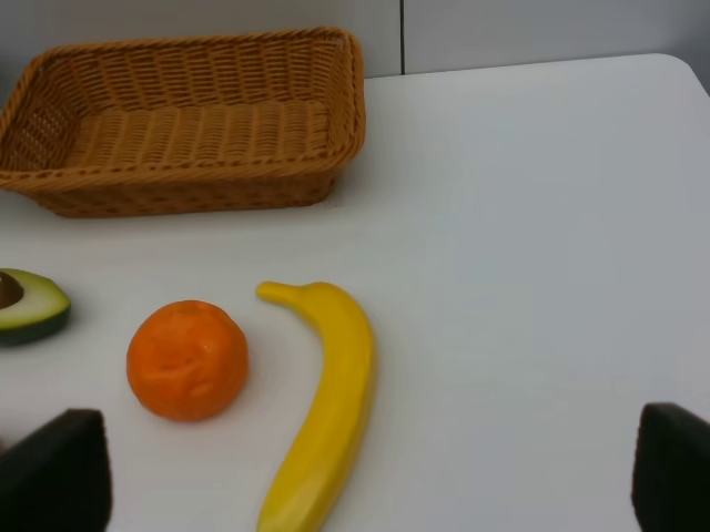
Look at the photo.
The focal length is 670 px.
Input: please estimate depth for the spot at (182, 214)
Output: 55.8 cm
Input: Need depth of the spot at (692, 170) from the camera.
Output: 54.5 cm
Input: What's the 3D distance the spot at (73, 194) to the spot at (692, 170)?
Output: 49.0 cm
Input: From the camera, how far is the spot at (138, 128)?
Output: 61.7 cm
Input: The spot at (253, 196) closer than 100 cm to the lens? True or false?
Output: True
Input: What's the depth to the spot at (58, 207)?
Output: 54.2 cm
